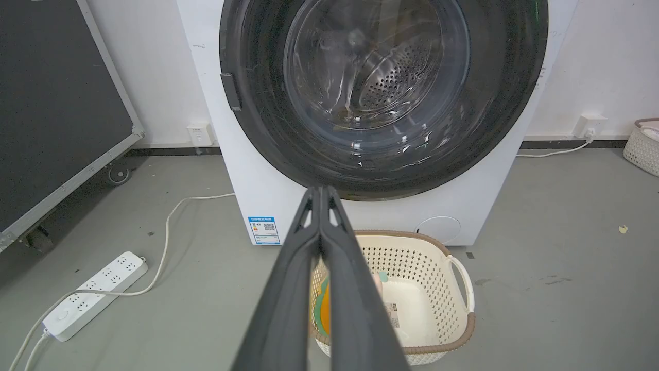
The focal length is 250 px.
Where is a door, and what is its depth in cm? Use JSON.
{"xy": [257, 119], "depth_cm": 44.7}
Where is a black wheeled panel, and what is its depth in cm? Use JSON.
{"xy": [51, 103], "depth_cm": 73.5}
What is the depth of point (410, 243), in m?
0.57
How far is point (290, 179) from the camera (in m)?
0.56
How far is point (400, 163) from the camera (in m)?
0.48
